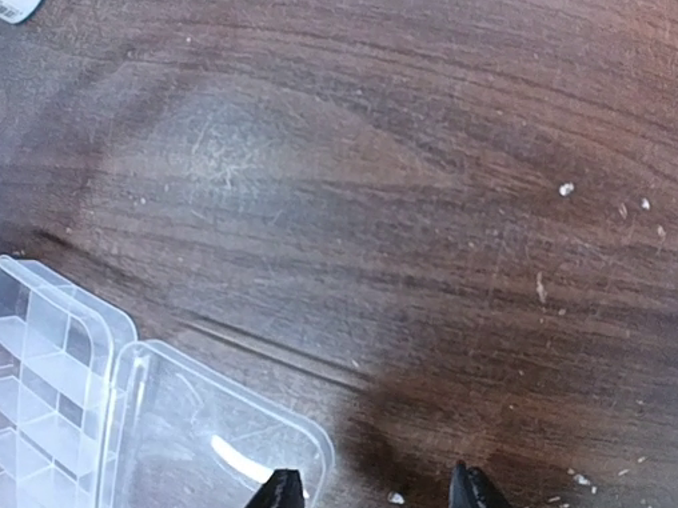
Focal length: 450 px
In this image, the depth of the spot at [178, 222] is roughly 0.124 m.
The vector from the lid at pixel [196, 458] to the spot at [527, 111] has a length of 0.133 m.
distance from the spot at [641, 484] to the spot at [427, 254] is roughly 0.087 m
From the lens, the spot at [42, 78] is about 0.144 m away.
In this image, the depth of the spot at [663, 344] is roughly 0.091 m.
